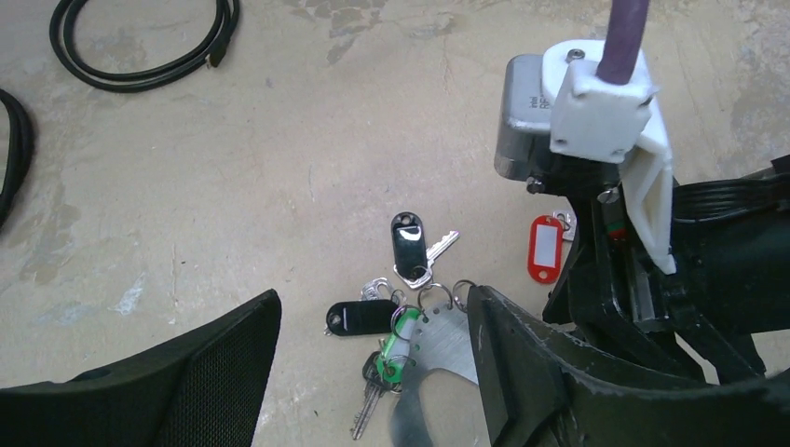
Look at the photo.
how far left-right is the red tag relative to the hand
Give it in centimetres.
10.8 centimeters to the right

Fingertips to the silver key near column 440, row 247, what's the distance? Give it in centimetres.
13.9 centimeters

Give the along-axis distance from the fingertip plane to the red tag. Give it in centimetres.
9.0 centimeters

